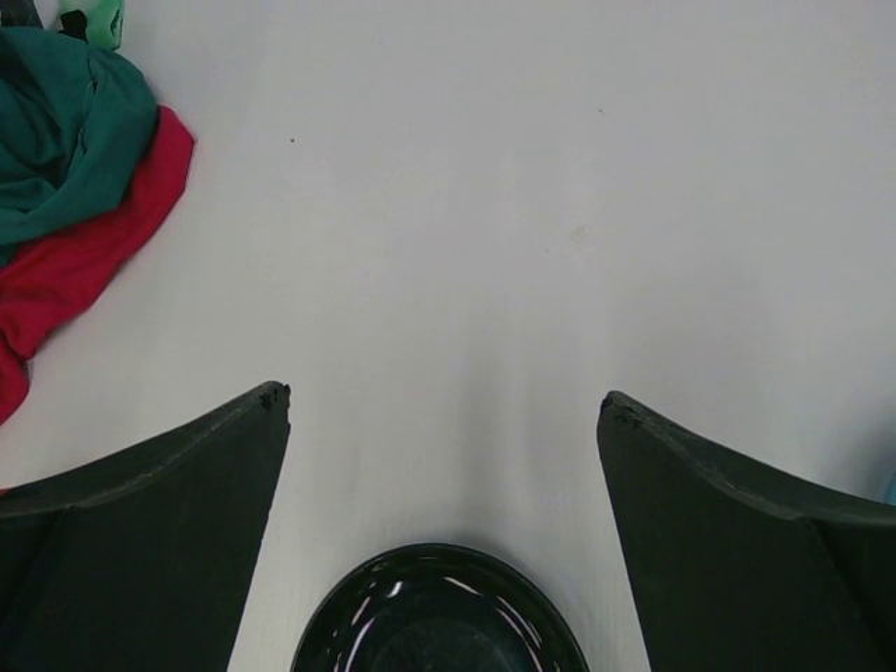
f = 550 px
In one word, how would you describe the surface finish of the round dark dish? Glossy
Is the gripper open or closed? The gripper is open.
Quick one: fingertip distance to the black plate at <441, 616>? The black plate at <441, 616> is 16.0cm away.
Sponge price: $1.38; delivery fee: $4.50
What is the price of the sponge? The sponge costs $1.38.
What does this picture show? A gripper's two dark fingers are over a pale surface with a shiny dark round dish at the bottom and green and red cloth at the upper left.
